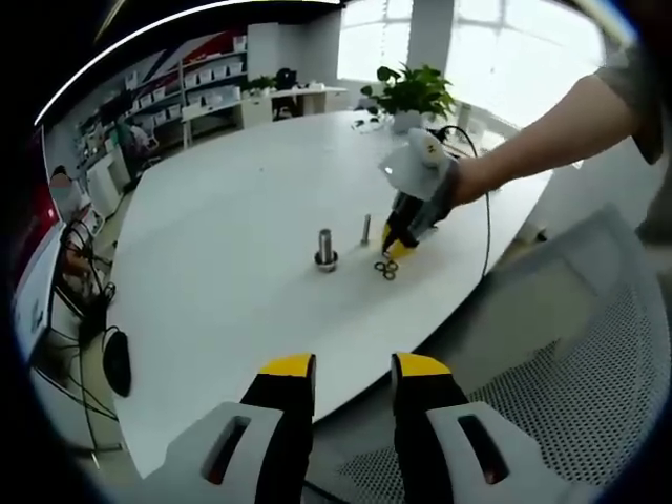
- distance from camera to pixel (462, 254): 382 mm
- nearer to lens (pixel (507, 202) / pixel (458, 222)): Pixel (458, 222)
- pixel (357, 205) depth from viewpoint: 465 mm
